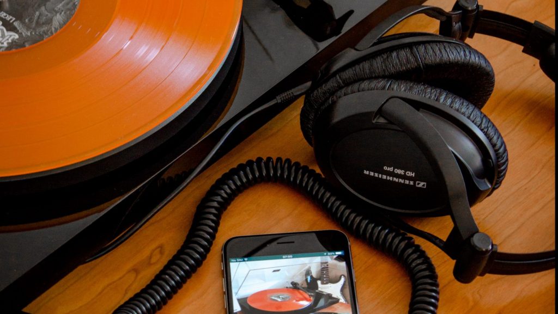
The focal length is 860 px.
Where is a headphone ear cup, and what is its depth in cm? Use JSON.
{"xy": [416, 68], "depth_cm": 45.7}
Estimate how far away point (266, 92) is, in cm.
48.4
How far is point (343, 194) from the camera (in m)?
0.50
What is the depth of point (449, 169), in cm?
43.2
